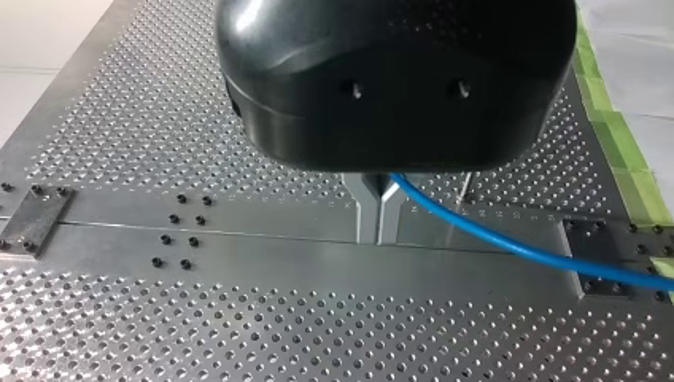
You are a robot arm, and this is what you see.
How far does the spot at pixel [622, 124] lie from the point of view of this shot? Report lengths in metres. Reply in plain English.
The camera sees the spot at pixel [622, 124] at a depth of 0.68 m.
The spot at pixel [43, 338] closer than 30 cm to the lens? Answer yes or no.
No.
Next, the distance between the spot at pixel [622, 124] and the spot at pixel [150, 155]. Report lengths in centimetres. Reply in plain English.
The actual distance between the spot at pixel [622, 124] and the spot at pixel [150, 155] is close to 65 cm.
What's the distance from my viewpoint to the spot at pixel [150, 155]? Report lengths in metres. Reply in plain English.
In this image, the depth of the spot at pixel [150, 155] is roughly 0.62 m.
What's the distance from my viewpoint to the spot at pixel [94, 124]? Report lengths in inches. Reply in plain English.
Seen from the camera, the spot at pixel [94, 124] lies at a depth of 26 in.
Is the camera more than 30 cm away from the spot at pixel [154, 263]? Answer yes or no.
Yes.
